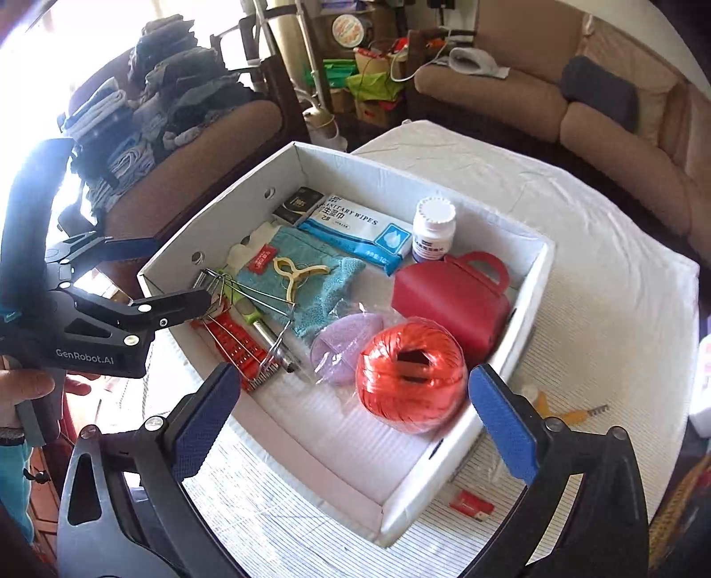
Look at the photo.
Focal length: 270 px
Prompt: Which of these two is further from the camera: the spot at pixel column 485, row 107, the spot at pixel column 465, row 461?
1) the spot at pixel column 485, row 107 2) the spot at pixel column 465, row 461
Response: 1) the spot at pixel column 485, row 107

Prompt: Please tell me the depth of the spot at pixel column 364, row 302 as seen from the camera.
1) 7.9 centimeters 2) 3.9 centimeters 3) 32.6 centimeters 4) 16.1 centimeters
Response: 3) 32.6 centimeters

Prompt: From the camera's viewpoint, is the spot at pixel column 284, row 379 closer in than the spot at pixel column 488, row 188?
1) No 2) Yes
Response: 2) Yes

